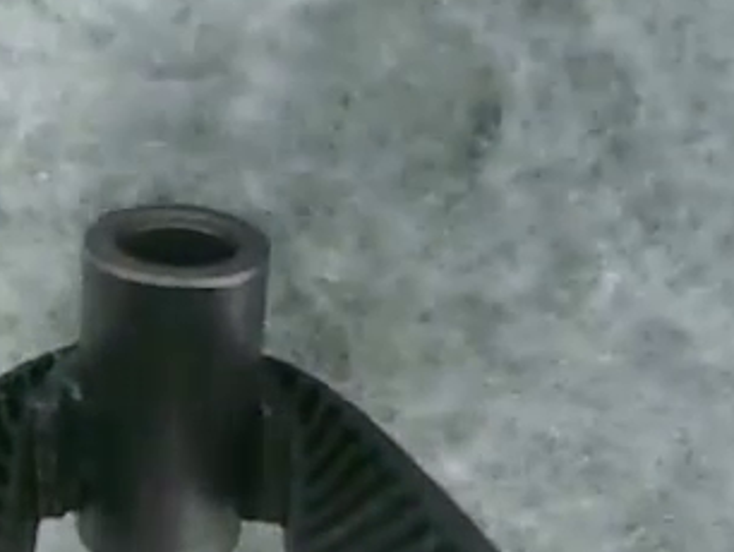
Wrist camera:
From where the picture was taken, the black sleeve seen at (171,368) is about 10.3 cm away.
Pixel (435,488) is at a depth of 10.4 cm.
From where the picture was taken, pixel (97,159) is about 11.9 cm away.
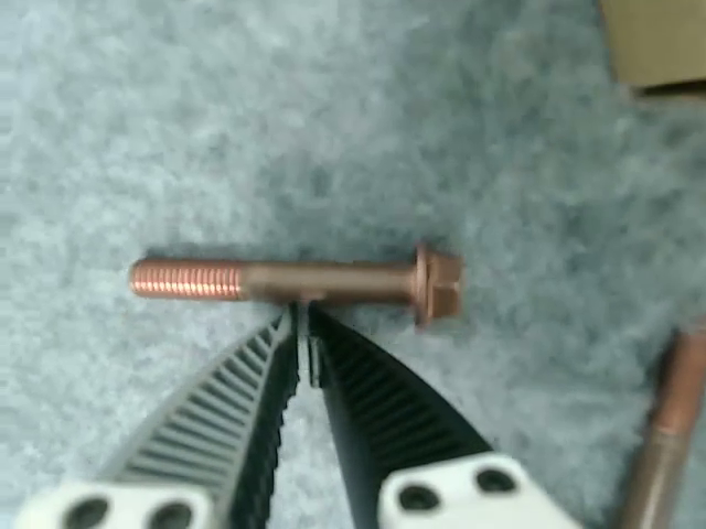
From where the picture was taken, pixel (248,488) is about 8.3 cm away.
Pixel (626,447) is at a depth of 13.6 cm.
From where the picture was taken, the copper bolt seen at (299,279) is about 12.4 cm away.
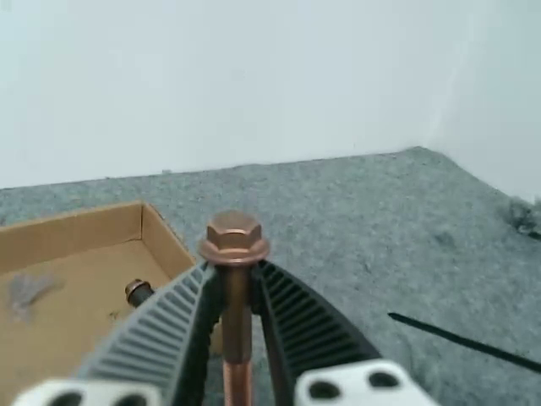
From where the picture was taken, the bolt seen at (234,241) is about 10.8 cm away.
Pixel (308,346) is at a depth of 8.4 cm.
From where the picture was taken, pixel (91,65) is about 35.9 cm away.
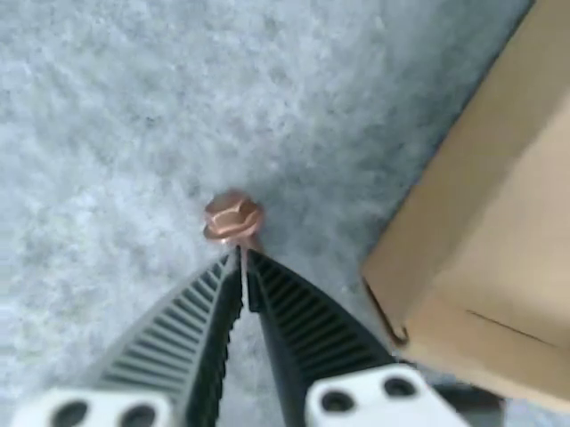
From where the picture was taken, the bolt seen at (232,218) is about 13.0 cm away.
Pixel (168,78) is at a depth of 12.7 cm.
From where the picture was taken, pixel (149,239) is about 14.4 cm away.
